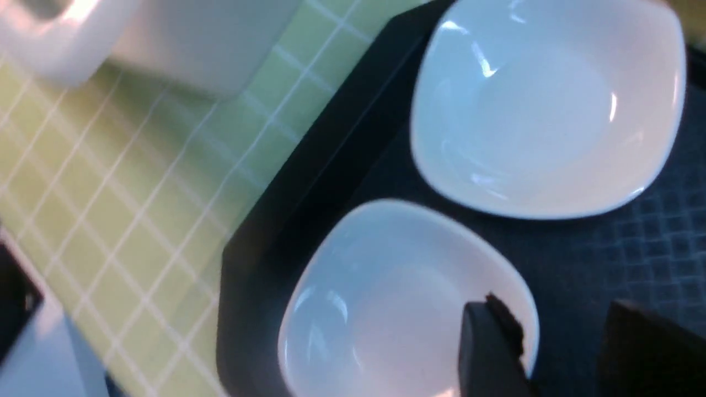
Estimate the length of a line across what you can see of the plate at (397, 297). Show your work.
Physical span ≈ 13.3 cm
Edges: (290, 298), (533, 298)
Span in pixels = 533 − 290 = 243 px
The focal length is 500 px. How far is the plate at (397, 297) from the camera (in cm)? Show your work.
Distance = focal length × physical span ÷ span in pixels = 500 × 13.3 ÷ 243 = 27.4 cm
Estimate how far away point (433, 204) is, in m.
0.29
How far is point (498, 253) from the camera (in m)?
0.25
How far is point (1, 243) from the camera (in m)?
0.44
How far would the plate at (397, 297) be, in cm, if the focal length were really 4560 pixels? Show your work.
Distance = focal length × physical span ÷ span in pixels = 4560 × 13.3 ÷ 243 = 249.6 cm
